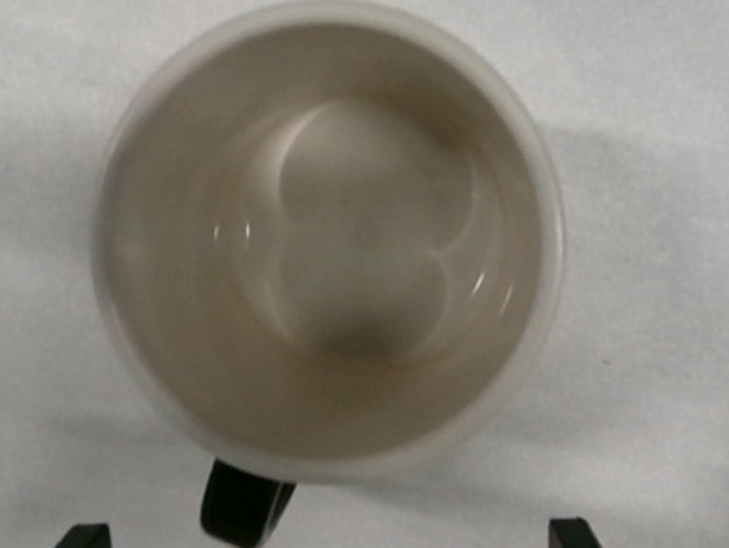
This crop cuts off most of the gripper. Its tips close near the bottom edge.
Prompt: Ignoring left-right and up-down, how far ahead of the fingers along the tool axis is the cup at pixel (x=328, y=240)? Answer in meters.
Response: 0.071 m

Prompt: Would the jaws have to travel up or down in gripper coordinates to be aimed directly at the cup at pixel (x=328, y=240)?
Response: up

